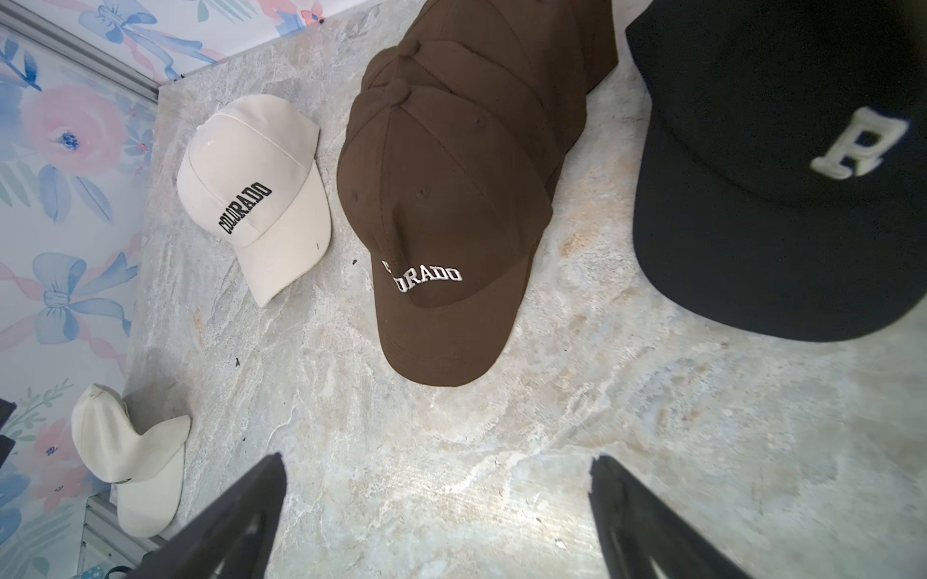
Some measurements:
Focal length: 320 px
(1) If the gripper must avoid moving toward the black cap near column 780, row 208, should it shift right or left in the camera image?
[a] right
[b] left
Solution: b
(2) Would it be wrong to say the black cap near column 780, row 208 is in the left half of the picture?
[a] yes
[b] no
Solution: a
